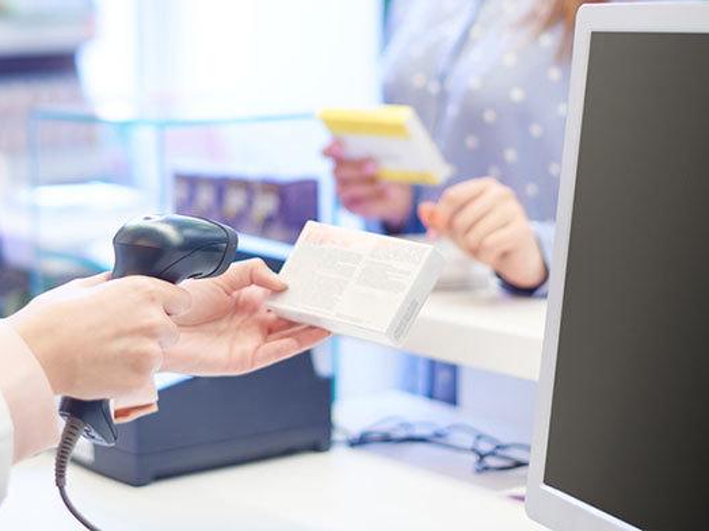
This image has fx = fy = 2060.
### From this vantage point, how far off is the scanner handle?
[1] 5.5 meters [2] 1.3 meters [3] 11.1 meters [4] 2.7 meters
[2] 1.3 meters

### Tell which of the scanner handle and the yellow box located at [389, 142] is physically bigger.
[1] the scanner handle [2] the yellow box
[1] the scanner handle

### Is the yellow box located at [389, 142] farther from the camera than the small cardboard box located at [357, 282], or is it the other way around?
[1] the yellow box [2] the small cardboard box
[1] the yellow box

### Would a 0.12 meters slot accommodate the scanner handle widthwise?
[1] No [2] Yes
[2] Yes

